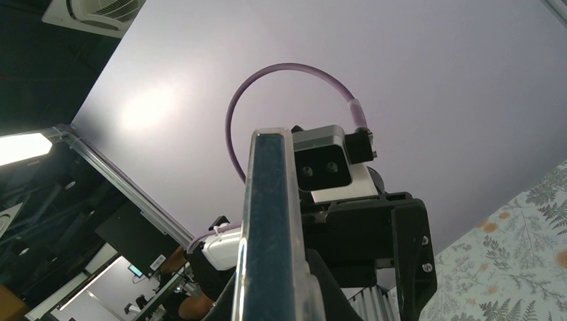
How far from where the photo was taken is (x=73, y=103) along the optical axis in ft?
10.311

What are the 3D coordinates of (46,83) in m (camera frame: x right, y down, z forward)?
(-2.158, -0.697, 2.714)

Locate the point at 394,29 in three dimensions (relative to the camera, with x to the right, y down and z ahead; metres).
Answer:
(0.249, -0.293, 0.680)

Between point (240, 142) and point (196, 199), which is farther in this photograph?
point (196, 199)

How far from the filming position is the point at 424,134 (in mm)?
732

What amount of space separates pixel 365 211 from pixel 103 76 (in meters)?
0.830

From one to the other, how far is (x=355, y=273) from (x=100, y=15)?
2.801m

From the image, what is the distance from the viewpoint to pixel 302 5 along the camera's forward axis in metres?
0.689

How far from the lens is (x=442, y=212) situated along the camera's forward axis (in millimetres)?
776

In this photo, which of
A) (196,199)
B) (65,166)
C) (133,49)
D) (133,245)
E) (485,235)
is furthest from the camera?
(65,166)

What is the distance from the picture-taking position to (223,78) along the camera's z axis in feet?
2.488

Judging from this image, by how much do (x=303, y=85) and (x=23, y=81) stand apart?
2.896 m

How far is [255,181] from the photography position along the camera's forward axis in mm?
71

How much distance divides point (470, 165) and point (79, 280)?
457.9 centimetres

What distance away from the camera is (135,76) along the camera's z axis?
78.8 centimetres

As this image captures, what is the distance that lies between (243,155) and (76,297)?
3.868 meters

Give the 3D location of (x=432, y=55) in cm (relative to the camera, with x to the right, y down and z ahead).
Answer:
(33.5, -23.6, 68.5)

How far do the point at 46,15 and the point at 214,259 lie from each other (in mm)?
2394

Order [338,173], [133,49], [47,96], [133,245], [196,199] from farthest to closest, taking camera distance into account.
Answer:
[47,96], [133,245], [196,199], [133,49], [338,173]

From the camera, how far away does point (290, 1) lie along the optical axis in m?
0.689

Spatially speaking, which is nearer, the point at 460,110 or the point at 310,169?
the point at 310,169

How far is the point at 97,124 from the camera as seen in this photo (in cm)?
84.4

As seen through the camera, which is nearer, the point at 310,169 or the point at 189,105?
the point at 310,169
